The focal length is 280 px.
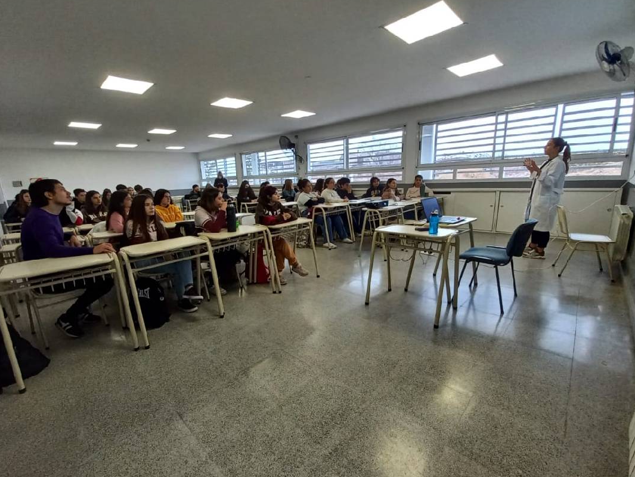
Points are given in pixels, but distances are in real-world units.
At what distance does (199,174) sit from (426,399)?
46.9ft

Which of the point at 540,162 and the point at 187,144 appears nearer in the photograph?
the point at 540,162

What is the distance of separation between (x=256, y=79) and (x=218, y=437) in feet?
14.6

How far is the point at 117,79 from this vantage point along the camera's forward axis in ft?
12.9

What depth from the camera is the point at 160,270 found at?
2.67 meters

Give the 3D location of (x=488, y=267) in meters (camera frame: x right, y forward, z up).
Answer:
(2.18, 3.72, -0.37)

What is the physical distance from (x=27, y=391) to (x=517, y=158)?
717 cm

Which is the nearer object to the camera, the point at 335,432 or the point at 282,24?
the point at 335,432

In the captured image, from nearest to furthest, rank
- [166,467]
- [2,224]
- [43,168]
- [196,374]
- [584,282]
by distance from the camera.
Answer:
[166,467], [196,374], [584,282], [2,224], [43,168]

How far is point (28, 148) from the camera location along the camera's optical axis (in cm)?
899

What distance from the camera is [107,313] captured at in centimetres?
269

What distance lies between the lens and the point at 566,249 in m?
4.41

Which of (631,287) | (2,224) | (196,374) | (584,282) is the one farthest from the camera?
(2,224)

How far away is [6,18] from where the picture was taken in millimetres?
2362

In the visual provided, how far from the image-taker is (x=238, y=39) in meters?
3.04

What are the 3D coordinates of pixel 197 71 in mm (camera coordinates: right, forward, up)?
(-1647, 3842, 2269)

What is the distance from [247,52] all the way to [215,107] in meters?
2.71

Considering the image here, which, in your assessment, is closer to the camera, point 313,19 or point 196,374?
point 196,374

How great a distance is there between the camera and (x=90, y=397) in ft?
5.25

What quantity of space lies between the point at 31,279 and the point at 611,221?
683cm

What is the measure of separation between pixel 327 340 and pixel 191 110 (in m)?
5.68

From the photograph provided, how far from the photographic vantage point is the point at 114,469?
1186 millimetres

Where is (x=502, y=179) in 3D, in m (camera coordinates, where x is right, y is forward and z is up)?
(3.61, 5.71, 1.15)
